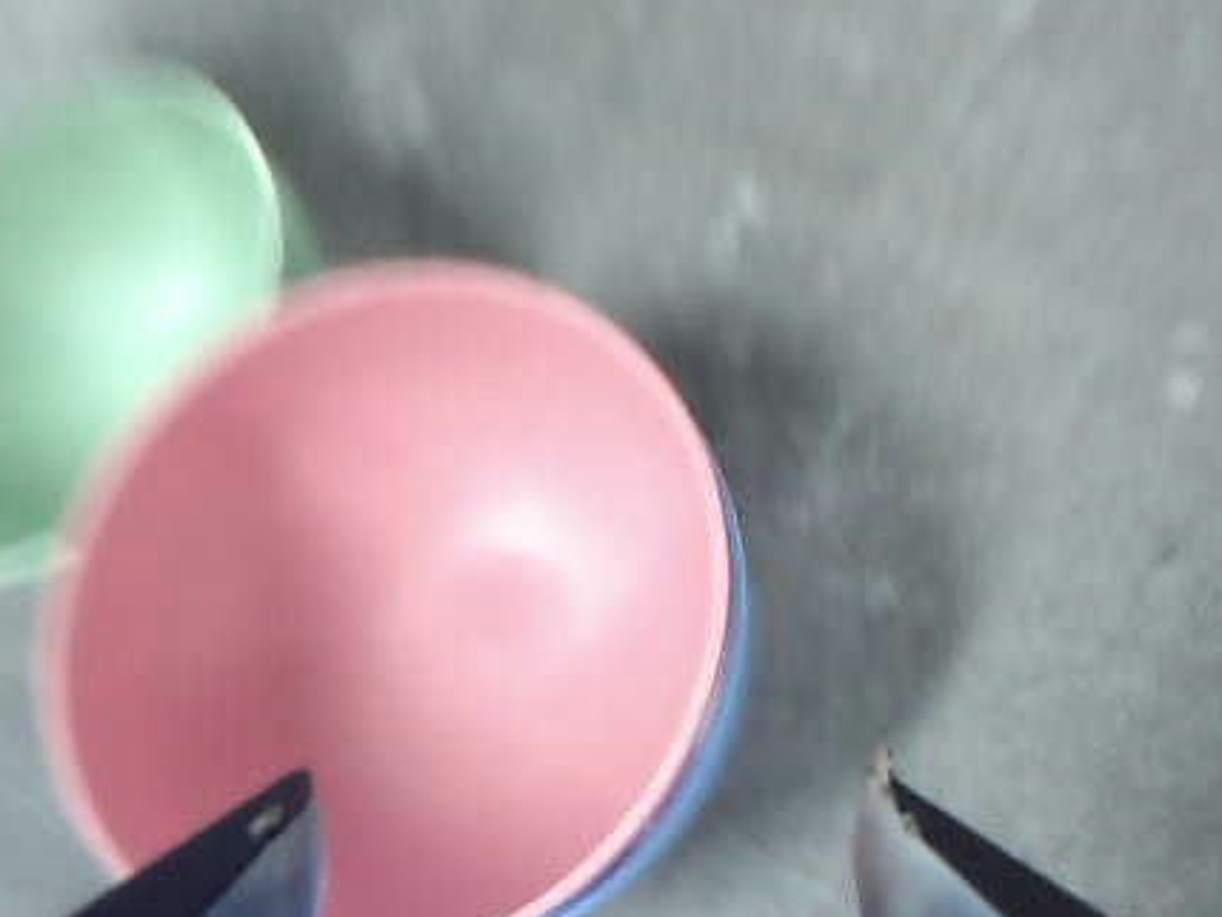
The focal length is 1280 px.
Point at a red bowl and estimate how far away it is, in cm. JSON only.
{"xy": [401, 604], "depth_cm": 35.0}
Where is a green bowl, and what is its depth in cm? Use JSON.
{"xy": [58, 361], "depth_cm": 41.6}
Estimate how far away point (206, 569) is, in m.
0.32
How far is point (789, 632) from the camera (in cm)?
33.0
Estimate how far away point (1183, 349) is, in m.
0.32
